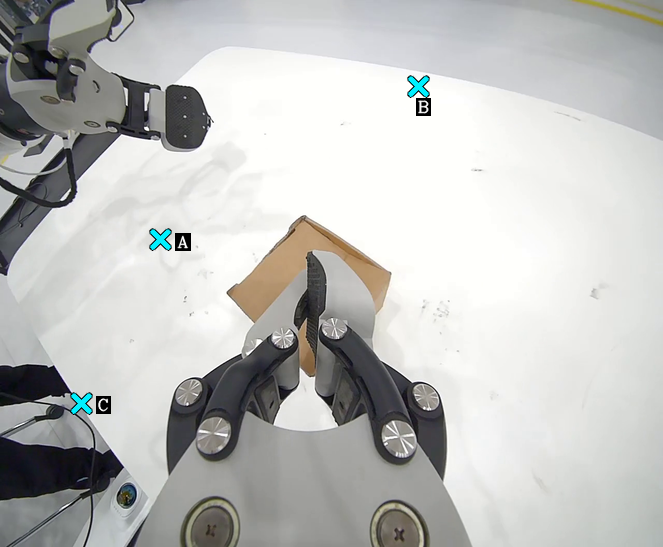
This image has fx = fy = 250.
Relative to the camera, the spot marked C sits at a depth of 24.9 centimeters.
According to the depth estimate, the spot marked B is 33.3 centimeters from the camera.
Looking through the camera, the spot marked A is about 31.3 centimeters away.
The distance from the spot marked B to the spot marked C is 56.7 centimeters.
